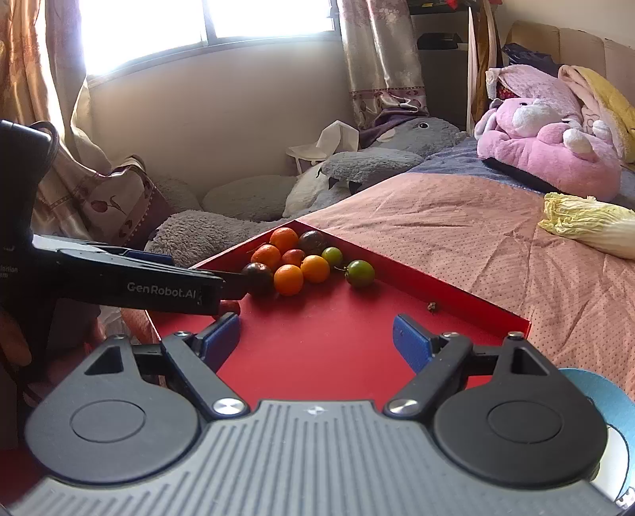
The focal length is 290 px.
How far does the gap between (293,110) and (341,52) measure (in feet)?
1.542

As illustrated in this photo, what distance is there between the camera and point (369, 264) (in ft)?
1.073

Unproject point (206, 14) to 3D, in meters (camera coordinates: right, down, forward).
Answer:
(-0.482, -1.026, 0.919)

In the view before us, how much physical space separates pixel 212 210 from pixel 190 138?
0.338m

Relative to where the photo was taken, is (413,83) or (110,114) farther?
(413,83)

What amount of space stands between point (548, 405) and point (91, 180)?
3.015 feet

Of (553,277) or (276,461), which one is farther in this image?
(553,277)

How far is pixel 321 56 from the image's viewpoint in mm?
1299

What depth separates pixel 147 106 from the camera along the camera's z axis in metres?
0.907

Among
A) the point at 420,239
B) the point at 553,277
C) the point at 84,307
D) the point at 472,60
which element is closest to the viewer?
the point at 84,307

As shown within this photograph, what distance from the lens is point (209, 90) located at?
1048 millimetres

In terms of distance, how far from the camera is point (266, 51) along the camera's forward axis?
1.128m

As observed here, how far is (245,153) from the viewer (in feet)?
4.079

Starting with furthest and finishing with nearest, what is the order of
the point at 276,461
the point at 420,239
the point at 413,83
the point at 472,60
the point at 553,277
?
the point at 413,83 → the point at 472,60 → the point at 420,239 → the point at 553,277 → the point at 276,461

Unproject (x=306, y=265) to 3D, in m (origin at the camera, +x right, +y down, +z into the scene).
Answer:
(-0.013, 0.018, 0.339)

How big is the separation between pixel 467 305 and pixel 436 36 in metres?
1.722

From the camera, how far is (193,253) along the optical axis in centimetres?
73.4

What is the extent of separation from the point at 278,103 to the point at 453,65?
977 millimetres

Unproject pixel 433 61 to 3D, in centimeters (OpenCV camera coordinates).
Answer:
(64.4, -104.2, 130.9)

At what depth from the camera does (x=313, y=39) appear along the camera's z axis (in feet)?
4.058

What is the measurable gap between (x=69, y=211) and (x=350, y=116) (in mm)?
1425

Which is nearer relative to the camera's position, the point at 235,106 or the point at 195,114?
the point at 195,114

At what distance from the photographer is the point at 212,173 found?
1173 millimetres
